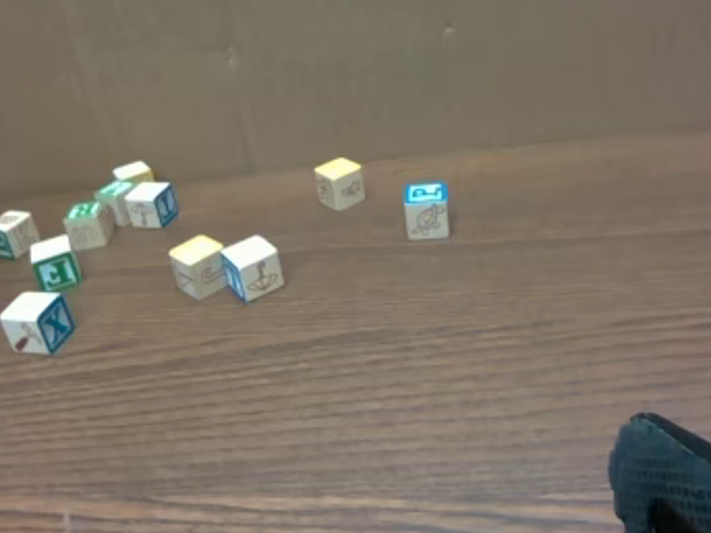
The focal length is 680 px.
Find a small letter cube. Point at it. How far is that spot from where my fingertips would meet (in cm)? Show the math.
Where the fingertips would meet: pixel (291, 445), depth ≈ 9.5 cm
Small letter cube: pixel (195, 260), depth ≈ 46.4 cm
Forward = object depth − fingertip depth = 46.4 − 9.5 = 36.9 cm
Right of the fingertips ≈ -6.6 cm
Down from the fingertips ≈ 0.8 cm
Total distance = √(forward² + right² + down²) = √(36.9² + (-6.6)² + 0.8²) = 37.5 cm
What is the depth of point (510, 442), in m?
0.31
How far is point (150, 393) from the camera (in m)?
0.39
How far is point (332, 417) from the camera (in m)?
0.35
